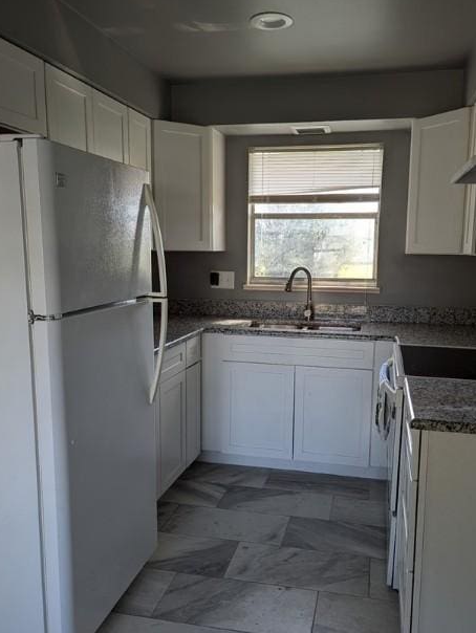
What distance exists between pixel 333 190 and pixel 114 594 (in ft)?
8.99

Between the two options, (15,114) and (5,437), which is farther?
(15,114)

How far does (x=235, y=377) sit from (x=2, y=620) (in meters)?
1.84

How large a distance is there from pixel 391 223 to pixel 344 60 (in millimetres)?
1036

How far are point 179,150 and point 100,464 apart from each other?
2.30 m

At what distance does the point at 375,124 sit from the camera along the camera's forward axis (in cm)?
339

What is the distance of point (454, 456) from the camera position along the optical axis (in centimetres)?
150

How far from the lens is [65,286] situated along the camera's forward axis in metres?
1.63

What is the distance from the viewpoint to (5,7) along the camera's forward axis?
6.95 ft

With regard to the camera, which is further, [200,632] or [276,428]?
[276,428]

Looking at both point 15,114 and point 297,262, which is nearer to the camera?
point 15,114

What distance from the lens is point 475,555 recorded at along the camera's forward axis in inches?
59.5

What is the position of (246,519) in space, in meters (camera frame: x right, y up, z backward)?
(0.05, -1.04, -2.72)

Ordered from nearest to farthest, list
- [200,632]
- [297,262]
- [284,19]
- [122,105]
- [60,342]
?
1. [60,342]
2. [200,632]
3. [284,19]
4. [122,105]
5. [297,262]

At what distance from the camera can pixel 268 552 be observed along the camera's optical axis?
241 centimetres

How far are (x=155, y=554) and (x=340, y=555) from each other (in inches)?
32.9

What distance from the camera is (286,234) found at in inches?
148

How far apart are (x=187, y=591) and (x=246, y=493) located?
0.92 m

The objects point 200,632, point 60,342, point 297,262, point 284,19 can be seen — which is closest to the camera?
point 60,342

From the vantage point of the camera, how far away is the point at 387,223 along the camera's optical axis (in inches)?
140

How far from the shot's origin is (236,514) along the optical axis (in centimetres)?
277

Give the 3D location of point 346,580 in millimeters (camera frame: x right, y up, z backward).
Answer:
(456, -1109, -2197)

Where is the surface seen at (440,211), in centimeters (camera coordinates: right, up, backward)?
(118, 61, -310)
